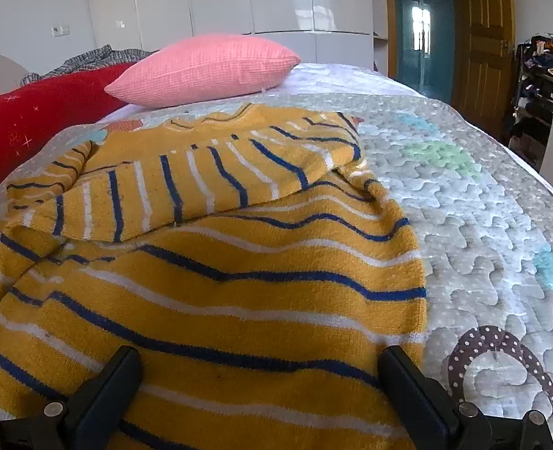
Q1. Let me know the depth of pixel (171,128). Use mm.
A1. Approximately 347 millimetres

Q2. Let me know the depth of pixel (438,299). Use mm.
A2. Approximately 118 millimetres

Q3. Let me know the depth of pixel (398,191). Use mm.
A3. Approximately 199 millimetres

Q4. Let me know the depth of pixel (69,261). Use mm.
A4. Approximately 143 millimetres

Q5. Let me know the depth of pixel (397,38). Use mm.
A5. Approximately 2222 millimetres

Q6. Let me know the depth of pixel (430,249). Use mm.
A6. Approximately 147 millimetres

